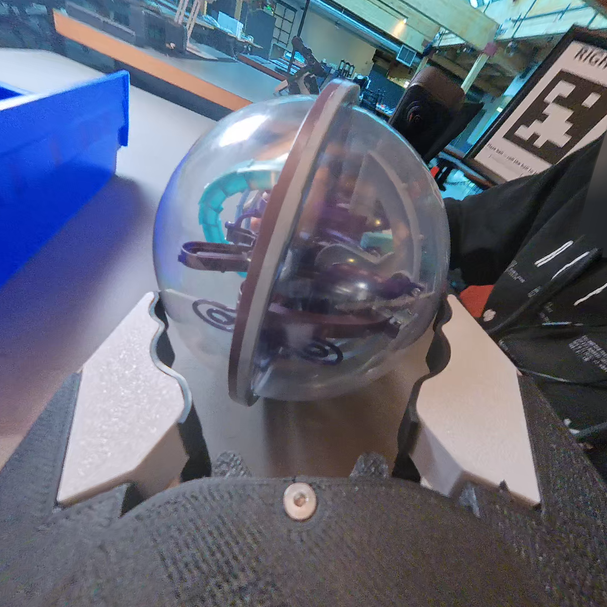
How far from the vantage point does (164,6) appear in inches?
128.25

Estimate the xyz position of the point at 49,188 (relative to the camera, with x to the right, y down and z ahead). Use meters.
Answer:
(-0.180, -0.081, 0.200)

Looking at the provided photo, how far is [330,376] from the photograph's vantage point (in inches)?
4.43

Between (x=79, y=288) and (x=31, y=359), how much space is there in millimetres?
61

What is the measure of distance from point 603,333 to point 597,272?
0.210 feet

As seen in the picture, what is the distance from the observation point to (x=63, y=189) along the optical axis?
221 millimetres

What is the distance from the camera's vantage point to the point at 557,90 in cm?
64.9

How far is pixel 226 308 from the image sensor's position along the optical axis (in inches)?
3.95

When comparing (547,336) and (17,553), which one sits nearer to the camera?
(17,553)

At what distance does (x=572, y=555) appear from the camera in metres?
0.046

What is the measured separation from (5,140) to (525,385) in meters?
0.250

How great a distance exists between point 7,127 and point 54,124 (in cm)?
4.9

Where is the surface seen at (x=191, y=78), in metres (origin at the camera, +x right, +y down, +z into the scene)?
(-0.242, -0.488, 0.622)

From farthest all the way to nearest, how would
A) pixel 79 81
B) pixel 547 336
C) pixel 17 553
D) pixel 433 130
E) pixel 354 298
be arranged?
pixel 79 81 → pixel 547 336 → pixel 433 130 → pixel 354 298 → pixel 17 553

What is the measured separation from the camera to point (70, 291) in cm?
19.4

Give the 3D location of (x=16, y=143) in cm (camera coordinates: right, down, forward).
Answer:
(-15.7, -8.7, 15.6)

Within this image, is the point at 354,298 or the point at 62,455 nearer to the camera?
the point at 62,455

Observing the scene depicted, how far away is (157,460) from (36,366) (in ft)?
0.481

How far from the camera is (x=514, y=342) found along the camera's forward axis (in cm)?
28.2

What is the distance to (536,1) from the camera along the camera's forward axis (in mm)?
4794

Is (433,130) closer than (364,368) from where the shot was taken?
No

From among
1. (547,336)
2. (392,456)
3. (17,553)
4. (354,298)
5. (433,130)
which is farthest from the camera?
(547,336)
